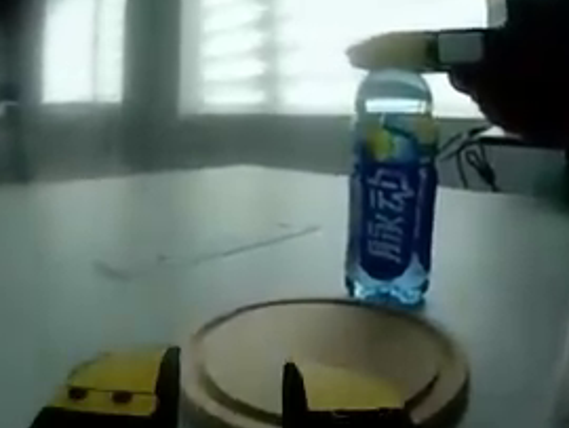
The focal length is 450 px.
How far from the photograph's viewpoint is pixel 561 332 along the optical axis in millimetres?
283

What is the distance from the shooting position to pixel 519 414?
0.199m

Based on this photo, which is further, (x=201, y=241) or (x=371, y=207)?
(x=201, y=241)

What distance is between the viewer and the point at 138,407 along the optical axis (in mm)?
86

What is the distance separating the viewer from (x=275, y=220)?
0.671 meters

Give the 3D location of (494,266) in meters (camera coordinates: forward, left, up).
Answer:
(0.438, -0.223, -0.060)

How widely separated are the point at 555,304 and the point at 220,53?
2.009 metres

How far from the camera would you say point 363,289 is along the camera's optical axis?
0.337 m

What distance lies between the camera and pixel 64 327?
0.292 m

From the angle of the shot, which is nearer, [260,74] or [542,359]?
[542,359]

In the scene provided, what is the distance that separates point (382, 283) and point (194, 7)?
221.1 centimetres

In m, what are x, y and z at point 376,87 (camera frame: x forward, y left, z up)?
(0.307, -0.067, 0.089)

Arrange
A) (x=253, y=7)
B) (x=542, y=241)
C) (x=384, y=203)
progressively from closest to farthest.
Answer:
(x=384, y=203) < (x=542, y=241) < (x=253, y=7)

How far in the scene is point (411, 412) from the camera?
19.5 centimetres

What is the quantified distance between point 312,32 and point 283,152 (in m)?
0.523

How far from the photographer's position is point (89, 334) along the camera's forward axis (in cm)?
28.7

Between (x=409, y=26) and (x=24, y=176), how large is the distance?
131.4 cm

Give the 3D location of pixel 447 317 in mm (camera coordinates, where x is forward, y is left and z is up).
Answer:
(328, -128, -83)

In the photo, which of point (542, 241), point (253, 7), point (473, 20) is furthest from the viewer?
point (253, 7)

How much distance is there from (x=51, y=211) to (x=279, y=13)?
1.486 metres

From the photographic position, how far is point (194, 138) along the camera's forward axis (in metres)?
2.246

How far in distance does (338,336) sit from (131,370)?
0.620 feet

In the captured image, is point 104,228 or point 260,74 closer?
point 104,228
